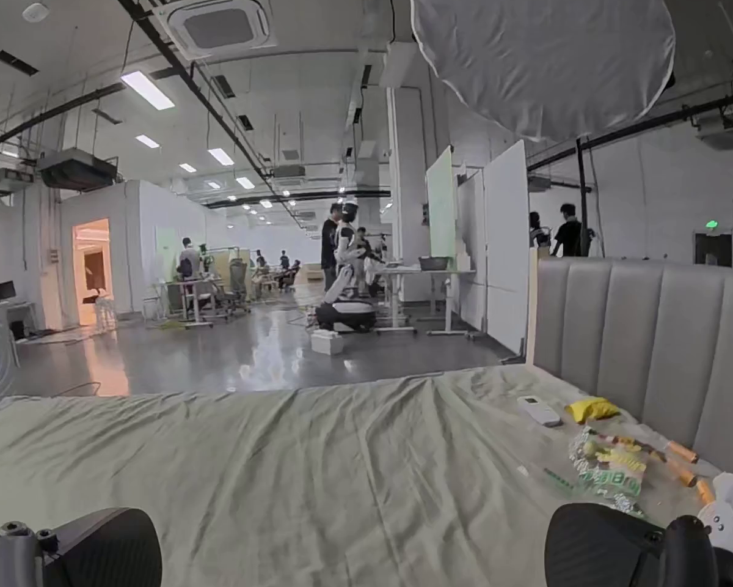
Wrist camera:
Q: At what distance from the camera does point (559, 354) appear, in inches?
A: Close to 35.2 inches.
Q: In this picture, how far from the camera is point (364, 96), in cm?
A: 657.7 centimetres.
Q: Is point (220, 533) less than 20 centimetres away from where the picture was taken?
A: No.
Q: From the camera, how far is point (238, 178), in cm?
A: About 740.8 centimetres.
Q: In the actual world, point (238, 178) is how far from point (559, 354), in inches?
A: It's about 311.4 inches.
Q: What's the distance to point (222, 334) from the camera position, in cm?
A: That's 442.7 centimetres.
